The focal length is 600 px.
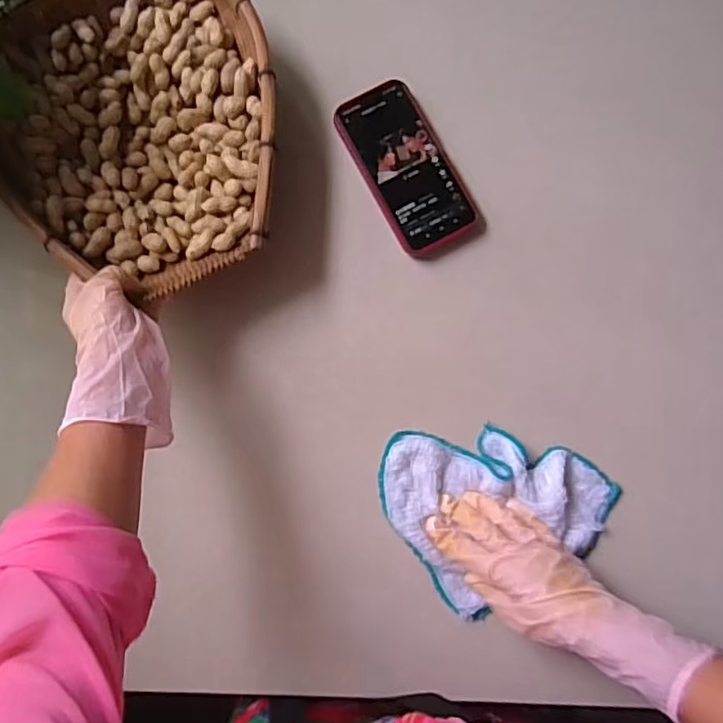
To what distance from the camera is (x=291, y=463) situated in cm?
58.0

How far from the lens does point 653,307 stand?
640mm

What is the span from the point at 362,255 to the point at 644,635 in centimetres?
38.5

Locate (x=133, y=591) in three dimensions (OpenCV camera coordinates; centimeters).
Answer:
(-13.3, 13.4, 33.6)

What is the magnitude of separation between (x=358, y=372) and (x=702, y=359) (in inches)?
13.15

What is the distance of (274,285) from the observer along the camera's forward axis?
1.933 ft

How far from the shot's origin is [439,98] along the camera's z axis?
0.63m

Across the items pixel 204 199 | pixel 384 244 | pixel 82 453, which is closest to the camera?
pixel 82 453

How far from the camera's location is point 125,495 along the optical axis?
371mm

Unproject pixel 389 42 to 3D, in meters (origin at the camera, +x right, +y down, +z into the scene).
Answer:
(0.026, -0.333, 0.636)

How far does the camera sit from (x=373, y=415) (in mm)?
599

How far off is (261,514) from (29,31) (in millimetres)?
505

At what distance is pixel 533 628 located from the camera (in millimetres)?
511

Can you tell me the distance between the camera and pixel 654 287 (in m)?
0.64

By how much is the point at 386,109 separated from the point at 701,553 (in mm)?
521

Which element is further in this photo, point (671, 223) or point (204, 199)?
point (671, 223)

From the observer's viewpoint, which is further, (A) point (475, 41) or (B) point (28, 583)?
(A) point (475, 41)

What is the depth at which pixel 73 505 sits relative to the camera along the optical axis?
0.33m

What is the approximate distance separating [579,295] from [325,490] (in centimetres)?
32.1

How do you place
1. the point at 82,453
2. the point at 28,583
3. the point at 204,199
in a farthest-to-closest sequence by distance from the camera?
the point at 204,199 > the point at 82,453 > the point at 28,583

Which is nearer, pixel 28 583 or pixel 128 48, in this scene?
pixel 28 583

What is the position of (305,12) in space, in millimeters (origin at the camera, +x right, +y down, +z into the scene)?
(-61, -365, 627)

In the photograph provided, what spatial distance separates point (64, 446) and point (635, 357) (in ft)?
1.76
